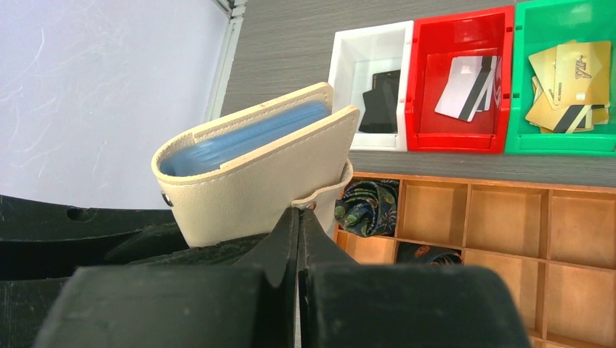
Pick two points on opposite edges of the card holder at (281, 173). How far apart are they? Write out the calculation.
Actual size: about 7.2 cm
Edges: (172, 210), (350, 147)
Apparent size = sqrt((350 - 172)^2 + (210 - 147)^2) = 189 px
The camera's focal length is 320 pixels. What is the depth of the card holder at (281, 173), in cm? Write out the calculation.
Distance = focal length * actual size / apparent size = 320 * 7.2 / 189 = 12.2 cm
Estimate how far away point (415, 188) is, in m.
0.464
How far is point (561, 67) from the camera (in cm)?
40.4
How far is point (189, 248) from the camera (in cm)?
13.7
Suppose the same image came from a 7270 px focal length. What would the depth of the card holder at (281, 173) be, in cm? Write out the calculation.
Distance = focal length * actual size / apparent size = 7270 * 7.2 / 189 = 277.0 cm
